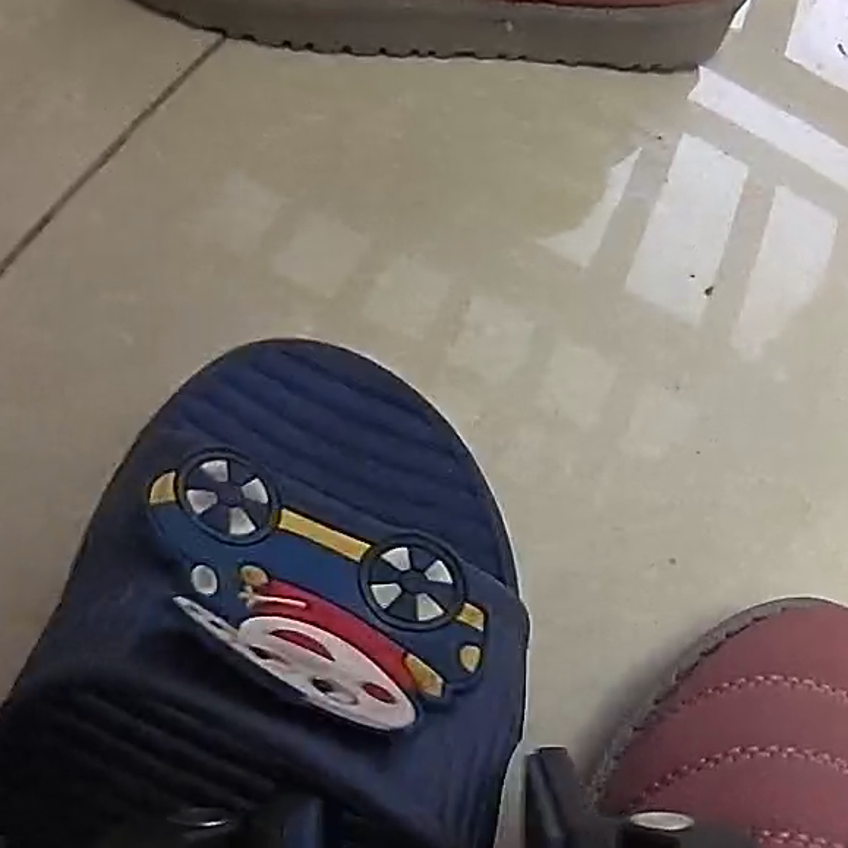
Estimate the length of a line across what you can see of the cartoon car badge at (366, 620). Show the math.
True size ≈ 5.2 cm
Edges: (155, 530), (480, 669)
Size in the image = √((480 − 155)² + (669 − 530)²) = 353 px
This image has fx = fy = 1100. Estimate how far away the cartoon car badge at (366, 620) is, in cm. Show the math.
Depth = focal length × true size / size in the image = 1100 × 5.2 / 353 = 16.2 cm
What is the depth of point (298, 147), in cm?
26.0
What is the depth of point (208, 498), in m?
0.163
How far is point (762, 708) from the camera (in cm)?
17.7
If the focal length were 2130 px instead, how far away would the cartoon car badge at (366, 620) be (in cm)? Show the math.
Depth = focal length × true size / size in the image = 2130 × 5.2 / 353 = 31.4 cm
